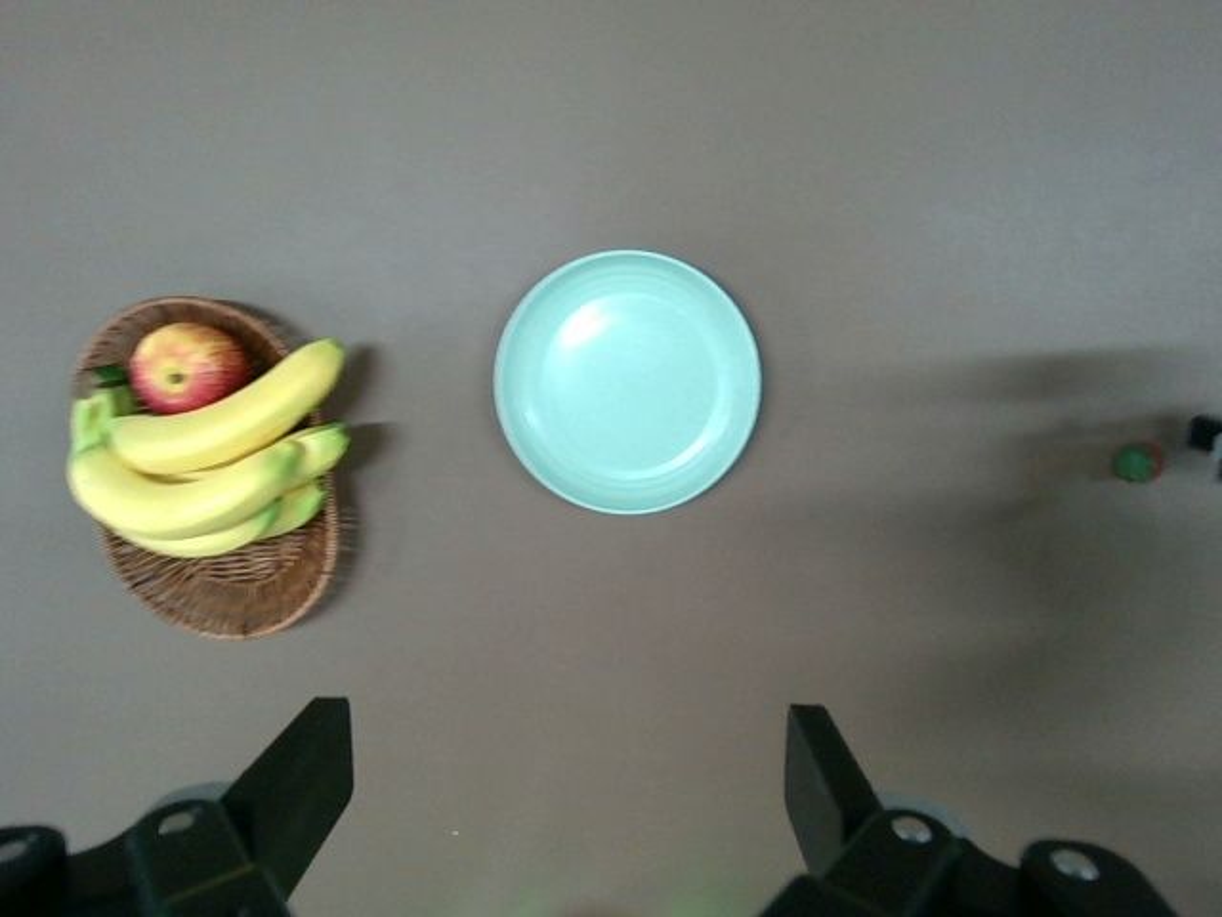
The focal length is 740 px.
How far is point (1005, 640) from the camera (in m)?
0.604
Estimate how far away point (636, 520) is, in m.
0.604
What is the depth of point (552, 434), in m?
0.585
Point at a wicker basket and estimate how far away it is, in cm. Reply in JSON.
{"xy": [230, 593], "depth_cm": 62.9}
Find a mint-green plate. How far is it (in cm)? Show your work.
Position in the image: (627, 381)
Edges: (493, 383), (760, 383)
Apparent span = 760 - 493 = 267 px
Actual span ≈ 20.2 cm
Distance from the camera = focal length × actual span / apparent span = 740 × 20.2 / 267 = 56.0 cm
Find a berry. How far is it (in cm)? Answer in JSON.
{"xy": [1137, 463], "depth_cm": 56.4}
